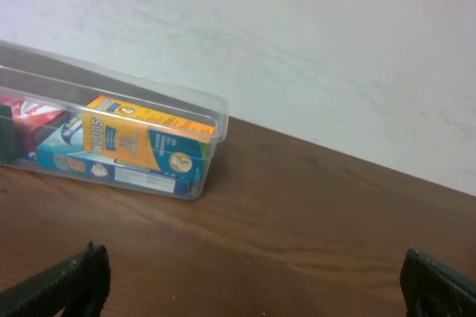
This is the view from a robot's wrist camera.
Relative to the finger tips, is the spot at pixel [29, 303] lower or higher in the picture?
lower

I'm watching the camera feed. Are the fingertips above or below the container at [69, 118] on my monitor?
below

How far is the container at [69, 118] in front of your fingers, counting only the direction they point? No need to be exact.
220 millimeters

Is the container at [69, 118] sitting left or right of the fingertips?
left

